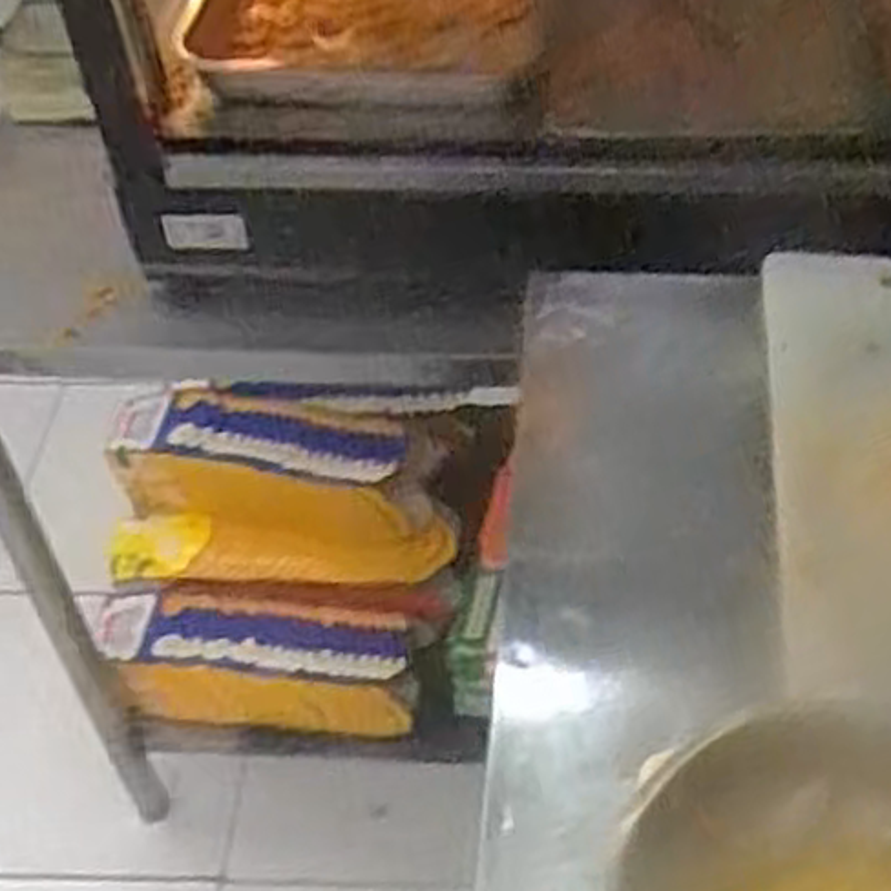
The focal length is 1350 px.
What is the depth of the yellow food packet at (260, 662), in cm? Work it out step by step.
Edges: (82, 600), (440, 630)
True size ≈ 39.4 cm
Apparent size = √((440 - 82)² + (630 - 600)²) = 359 px
Depth = focal length × true size / apparent size = 1350 × 39.4 / 359 = 148.2 cm
